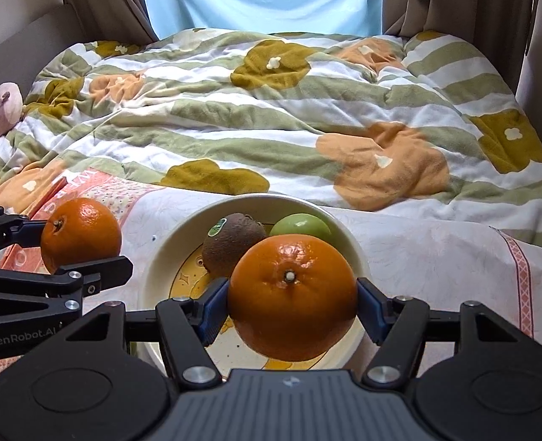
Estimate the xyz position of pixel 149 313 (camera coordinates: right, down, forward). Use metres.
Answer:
(-0.039, 0.030, 0.093)

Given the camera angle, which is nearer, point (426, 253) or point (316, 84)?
point (426, 253)

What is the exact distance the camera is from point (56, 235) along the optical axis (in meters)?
0.15

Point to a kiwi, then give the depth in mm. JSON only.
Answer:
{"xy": [231, 249], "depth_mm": 265}

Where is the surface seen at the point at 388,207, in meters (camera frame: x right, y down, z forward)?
(0.216, -0.023, 0.551)

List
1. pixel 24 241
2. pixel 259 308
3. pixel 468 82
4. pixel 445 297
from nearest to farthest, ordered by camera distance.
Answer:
pixel 259 308 < pixel 24 241 < pixel 445 297 < pixel 468 82

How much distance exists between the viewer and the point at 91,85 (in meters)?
0.93

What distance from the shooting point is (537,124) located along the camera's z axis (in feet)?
2.59

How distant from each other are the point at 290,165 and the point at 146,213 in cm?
33.6

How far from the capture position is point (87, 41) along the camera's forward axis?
124.3 centimetres

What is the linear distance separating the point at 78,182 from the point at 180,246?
0.27 m

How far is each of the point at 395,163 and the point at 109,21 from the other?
4.923 feet

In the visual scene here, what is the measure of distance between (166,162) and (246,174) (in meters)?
0.22

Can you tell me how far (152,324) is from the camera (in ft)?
0.29

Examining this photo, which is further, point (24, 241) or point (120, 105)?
point (120, 105)

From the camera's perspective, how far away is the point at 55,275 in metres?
0.12

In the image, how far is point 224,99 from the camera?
79.4 centimetres

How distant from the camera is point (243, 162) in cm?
65.6
